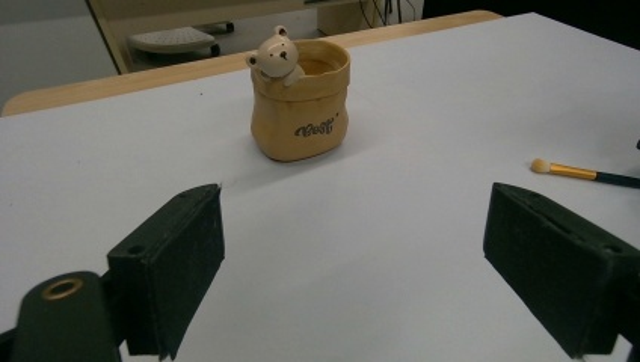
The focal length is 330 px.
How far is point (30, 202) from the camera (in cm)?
24.7
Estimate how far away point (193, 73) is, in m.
0.438
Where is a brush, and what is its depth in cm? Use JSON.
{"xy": [574, 172], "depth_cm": 27.2}
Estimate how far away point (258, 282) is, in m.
0.204
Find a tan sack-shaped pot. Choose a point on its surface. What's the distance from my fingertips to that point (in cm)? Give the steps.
Where the fingertips would meet: at (348, 202), depth ~ 11.4 cm
Tan sack-shaped pot: at (302, 103), depth ~ 24.6 cm
Forward = object depth - fingertip depth = 24.6 - 11.4 = 13.2 cm
Right of the fingertips ~ -2.3 cm
Down from the fingertips ~ -6.6 cm
Distance = sqrt(forward**2 + right**2 + down**2) = sqrt(13.2**2 + (-2.3)**2 + (-6.6)**2) = 14.9 cm
